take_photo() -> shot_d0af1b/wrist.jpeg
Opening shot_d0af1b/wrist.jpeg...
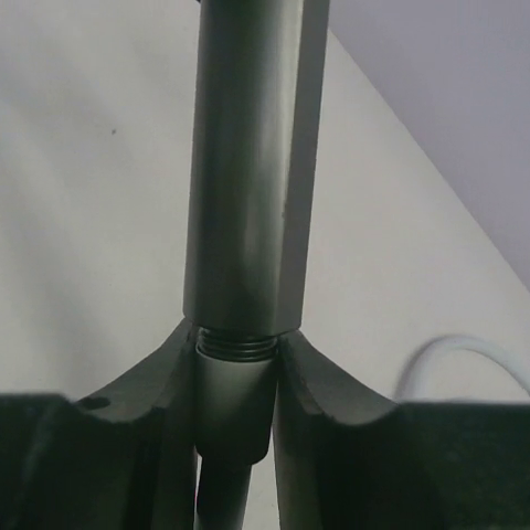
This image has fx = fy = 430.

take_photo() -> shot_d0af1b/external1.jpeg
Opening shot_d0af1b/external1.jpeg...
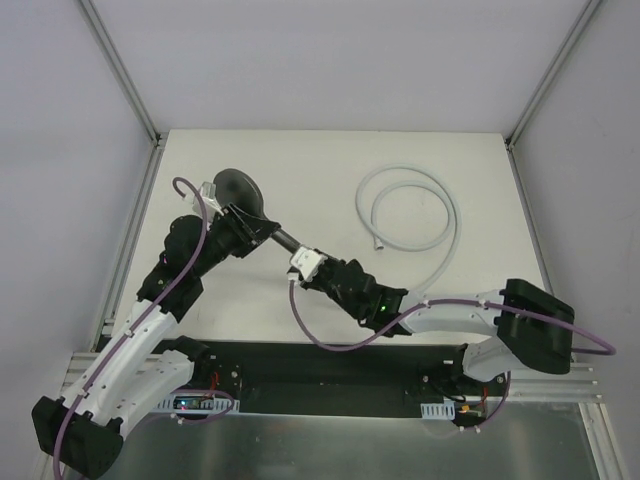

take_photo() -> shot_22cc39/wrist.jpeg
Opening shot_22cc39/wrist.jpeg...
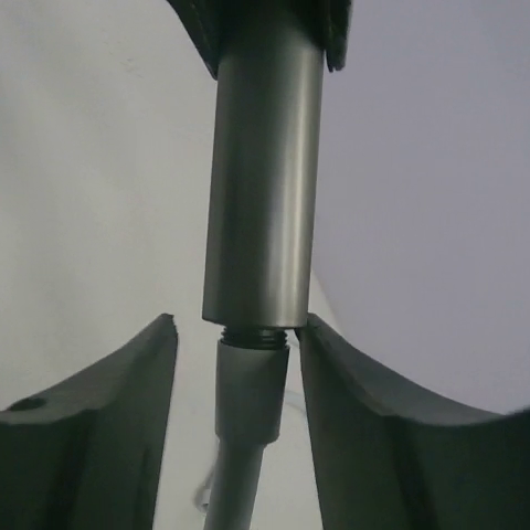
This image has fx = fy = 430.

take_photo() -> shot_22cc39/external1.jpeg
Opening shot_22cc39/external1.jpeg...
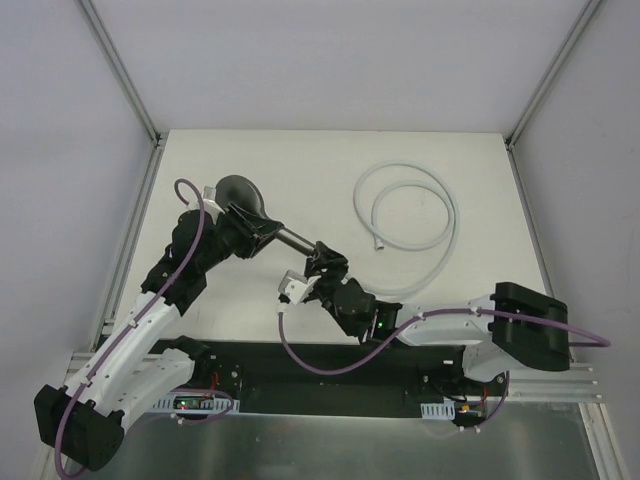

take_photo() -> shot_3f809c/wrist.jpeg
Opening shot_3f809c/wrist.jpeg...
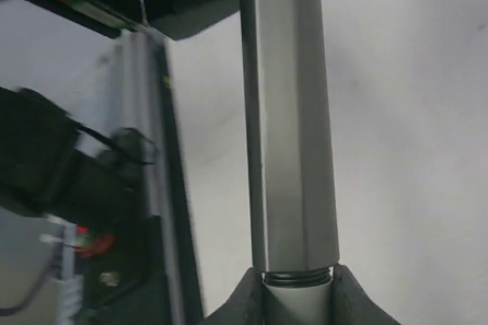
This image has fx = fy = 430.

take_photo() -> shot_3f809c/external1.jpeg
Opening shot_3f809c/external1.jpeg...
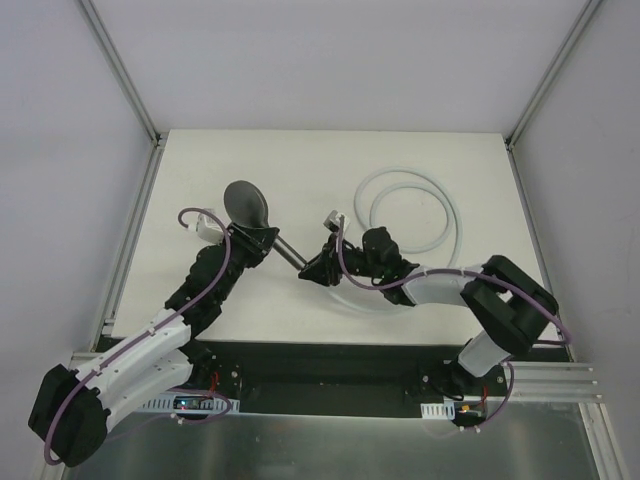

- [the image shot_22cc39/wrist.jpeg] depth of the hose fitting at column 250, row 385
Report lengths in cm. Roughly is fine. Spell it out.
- Thirteen centimetres
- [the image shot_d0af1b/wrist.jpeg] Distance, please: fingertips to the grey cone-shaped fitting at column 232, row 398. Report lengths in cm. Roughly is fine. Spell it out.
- Four centimetres
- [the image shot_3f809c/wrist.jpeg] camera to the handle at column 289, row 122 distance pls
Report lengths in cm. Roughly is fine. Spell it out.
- Twelve centimetres
